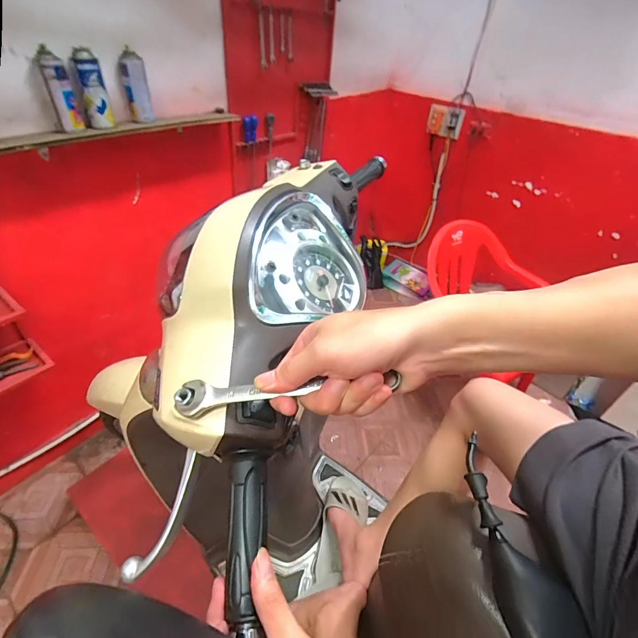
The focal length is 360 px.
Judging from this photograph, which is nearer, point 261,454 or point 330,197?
point 261,454

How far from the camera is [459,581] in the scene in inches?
16.86

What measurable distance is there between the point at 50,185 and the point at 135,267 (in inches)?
16.12

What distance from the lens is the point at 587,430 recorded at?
48.9cm

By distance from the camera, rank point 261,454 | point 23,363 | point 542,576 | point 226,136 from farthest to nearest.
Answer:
point 226,136
point 23,363
point 542,576
point 261,454

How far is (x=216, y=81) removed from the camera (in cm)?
146.0

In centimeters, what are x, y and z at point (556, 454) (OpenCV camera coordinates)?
(31.7, 18.0, 48.5)

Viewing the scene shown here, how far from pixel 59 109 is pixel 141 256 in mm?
553

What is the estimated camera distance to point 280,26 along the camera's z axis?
1.508 metres

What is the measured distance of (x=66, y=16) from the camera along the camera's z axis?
949mm

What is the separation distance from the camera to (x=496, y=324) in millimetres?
253

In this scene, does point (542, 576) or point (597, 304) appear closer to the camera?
point (597, 304)

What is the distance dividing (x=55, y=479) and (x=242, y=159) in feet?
4.787

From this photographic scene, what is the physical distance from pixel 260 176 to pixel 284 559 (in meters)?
1.527

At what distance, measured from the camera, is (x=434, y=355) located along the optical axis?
253 millimetres

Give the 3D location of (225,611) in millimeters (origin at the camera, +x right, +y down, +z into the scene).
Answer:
(-65, 203, 252)

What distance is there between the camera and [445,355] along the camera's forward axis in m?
0.255

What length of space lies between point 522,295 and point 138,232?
55.99 inches

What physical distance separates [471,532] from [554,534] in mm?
90

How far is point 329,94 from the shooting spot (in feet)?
5.640

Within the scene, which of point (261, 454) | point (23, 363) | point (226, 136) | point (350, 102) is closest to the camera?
point (261, 454)

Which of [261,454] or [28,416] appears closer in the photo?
[261,454]

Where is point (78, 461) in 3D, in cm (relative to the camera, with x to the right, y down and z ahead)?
(-92.7, 54.8, 140.2)
